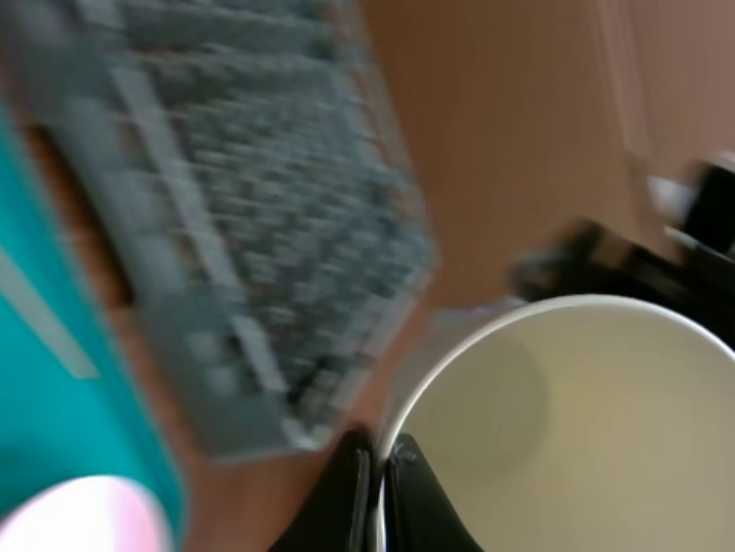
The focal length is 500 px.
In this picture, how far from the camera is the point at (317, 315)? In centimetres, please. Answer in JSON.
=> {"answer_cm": 59.8}
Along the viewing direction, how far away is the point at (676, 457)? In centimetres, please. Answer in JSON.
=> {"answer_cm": 11.1}
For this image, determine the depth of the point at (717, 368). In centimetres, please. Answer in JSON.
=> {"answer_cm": 10.4}
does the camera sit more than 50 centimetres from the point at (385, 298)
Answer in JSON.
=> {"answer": true}
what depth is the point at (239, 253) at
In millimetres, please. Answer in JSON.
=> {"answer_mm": 515}
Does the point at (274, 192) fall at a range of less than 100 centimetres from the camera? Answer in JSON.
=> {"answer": true}
